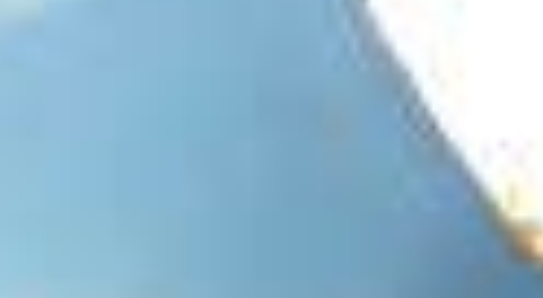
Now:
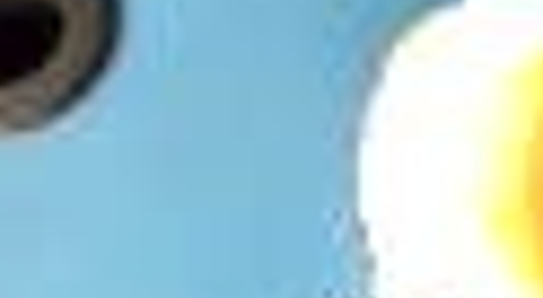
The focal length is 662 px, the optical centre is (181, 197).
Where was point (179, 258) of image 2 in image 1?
[33, 23]
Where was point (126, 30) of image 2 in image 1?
out of view
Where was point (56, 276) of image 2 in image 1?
out of view
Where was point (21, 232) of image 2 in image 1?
out of view
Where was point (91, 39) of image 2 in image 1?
out of view
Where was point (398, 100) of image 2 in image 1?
out of view
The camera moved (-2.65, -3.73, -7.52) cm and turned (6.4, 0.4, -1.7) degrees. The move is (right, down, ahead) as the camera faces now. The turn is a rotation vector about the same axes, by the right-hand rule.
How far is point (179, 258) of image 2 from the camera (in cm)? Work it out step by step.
Match in image 1: (33, 23)
Lens distortion: small
Corrected for the turn = (33, 23) rotated by (-6.4, -0.4, 1.7) degrees = (36, 96)
Disparity in y = 96 - 258 = -162 px
Pixels from centre = 96 - 197 = -101 px
Depth = (focal length * move down - pixels from centre * move ahead) / disparity = (662 * (-3.73) - (-101) * (-7.52)) / (-162) = (-2469.26 - 759.52) / (-162) = -3228.78 / (-162) = 19.9 cm
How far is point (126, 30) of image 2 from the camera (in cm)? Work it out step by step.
Match in image 1: out of view, so can't triangulate
Estimated depth ~ 21.0 cm
